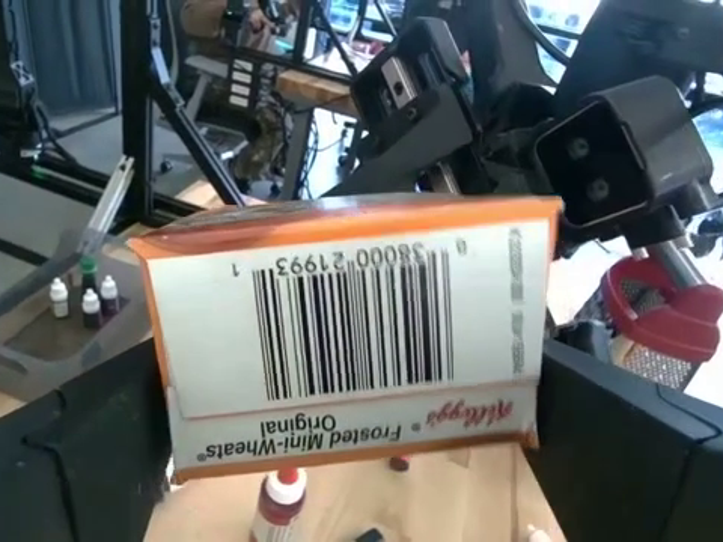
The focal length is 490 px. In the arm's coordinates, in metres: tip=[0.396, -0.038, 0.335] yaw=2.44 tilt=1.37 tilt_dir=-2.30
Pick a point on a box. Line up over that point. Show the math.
Box: pixel (347, 309)
Spot straight below the gripper: below the image
Offset right in the image ≈ -0.008 m
Offset up in the image ≈ -0.020 m, ignoring height (the point only appears above the landing spot because of the viewpoint)
Image right, in the arm's axes = (cos(yaw), sin(yaw)) = (cos(2.44), sin(2.44)) = (-0.764, 0.645)
Image up, in the arm's axes = (-sin(yaw), cos(yaw)) = (-0.645, -0.764)
Move = offset right × image right + offset up × image up = -0.008 × (-0.764, 0.645) + (-0.020) × (-0.645, -0.764) = (0.019, 0.010) m
Target = tip + move = (0.396, -0.038) + (0.019, 0.010) = (0.415, -0.028) m
Length of the move = √(0.019² + 0.010²) = 0.021 m
Already lined up (within 0.02 m)? 0.021 ≥ 0.02, so no
